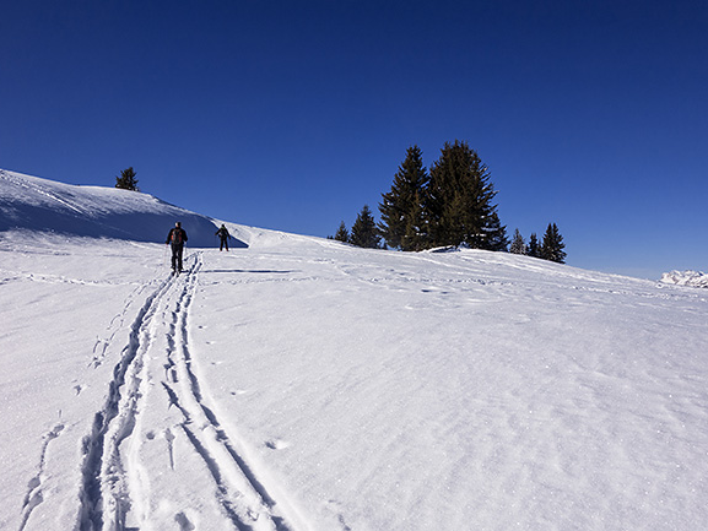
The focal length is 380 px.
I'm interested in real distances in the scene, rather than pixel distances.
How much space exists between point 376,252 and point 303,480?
24911mm

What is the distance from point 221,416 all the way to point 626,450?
125 inches

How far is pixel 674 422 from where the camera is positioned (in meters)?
3.07

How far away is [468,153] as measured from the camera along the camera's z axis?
113 ft

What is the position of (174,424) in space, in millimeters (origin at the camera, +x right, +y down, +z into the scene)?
(-1545, 1374, 3219)

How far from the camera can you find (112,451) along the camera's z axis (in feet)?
9.31

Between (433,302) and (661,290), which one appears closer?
(433,302)

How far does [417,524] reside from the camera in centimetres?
212

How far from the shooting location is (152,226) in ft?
120

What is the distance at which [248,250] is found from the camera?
23.6 m

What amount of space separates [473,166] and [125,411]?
32.5m

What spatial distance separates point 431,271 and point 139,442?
45.1 ft

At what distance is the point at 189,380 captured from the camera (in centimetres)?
423

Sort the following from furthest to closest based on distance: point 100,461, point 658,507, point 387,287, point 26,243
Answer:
point 26,243, point 387,287, point 100,461, point 658,507

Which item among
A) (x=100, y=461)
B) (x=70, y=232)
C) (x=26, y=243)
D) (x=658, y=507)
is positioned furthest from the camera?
(x=70, y=232)

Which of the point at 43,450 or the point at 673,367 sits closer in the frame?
the point at 43,450

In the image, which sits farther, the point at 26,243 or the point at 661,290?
the point at 26,243

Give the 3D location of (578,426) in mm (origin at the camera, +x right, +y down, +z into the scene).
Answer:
(1772, 1269, 3059)

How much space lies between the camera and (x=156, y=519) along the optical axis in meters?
2.19

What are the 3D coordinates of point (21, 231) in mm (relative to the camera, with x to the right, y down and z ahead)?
(-19590, -2032, 21683)

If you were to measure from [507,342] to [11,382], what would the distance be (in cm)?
602

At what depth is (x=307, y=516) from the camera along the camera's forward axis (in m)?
2.18

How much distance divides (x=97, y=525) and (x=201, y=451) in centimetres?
76
